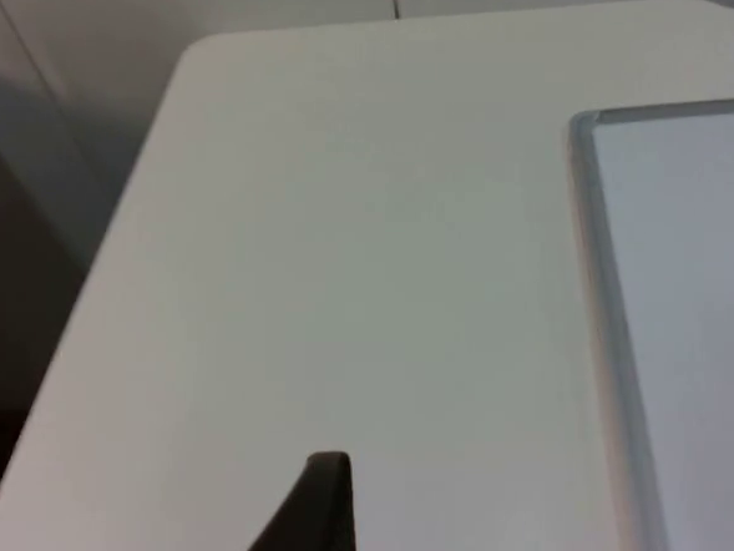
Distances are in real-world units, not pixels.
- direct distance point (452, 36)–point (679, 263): 31.7 centimetres
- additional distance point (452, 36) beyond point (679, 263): 20.5 centimetres
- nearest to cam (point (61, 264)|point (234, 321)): point (234, 321)
